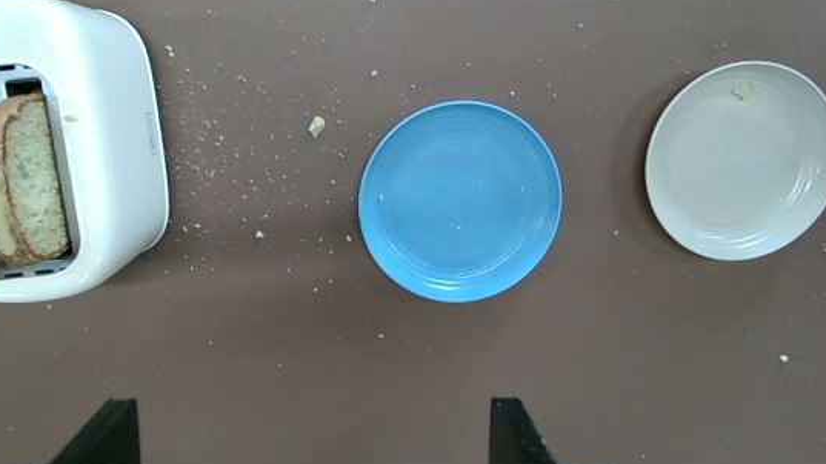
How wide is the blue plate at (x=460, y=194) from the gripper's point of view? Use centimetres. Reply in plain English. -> The blue plate at (x=460, y=194) has a width of 19.8 cm.
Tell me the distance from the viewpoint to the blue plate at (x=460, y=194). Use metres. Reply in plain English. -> The distance between the lens and the blue plate at (x=460, y=194) is 0.592 m.
